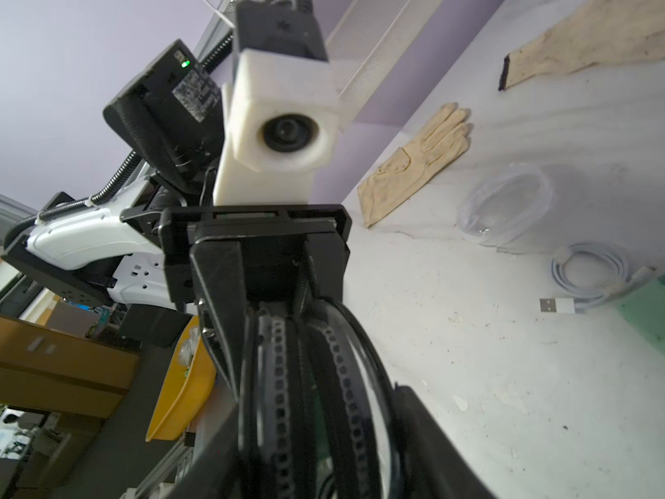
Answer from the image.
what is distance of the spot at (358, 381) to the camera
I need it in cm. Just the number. 7.9
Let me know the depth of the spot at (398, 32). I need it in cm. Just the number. 44.5
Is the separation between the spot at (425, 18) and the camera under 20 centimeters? No.
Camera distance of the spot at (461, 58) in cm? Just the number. 58.6
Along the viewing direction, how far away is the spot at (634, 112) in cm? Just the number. 30.5
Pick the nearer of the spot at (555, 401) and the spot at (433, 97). spot at (555, 401)
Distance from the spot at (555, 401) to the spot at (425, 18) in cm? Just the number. 52.3
